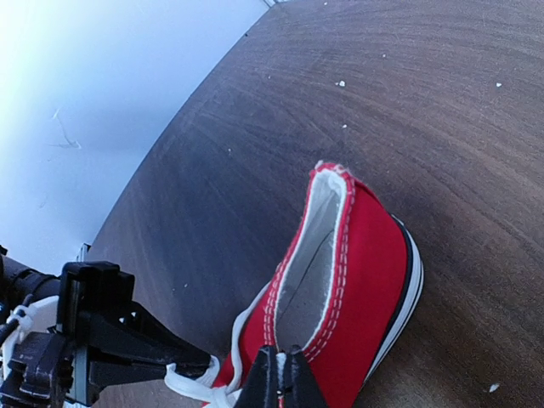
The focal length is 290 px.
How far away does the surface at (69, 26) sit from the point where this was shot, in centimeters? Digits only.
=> 38.0
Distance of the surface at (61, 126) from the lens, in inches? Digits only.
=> 18.2
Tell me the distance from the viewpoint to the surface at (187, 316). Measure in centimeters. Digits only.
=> 23.7
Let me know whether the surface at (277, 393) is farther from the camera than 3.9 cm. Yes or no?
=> Yes
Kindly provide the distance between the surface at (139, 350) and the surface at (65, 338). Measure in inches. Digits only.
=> 2.0
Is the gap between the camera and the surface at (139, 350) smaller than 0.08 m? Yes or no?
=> No
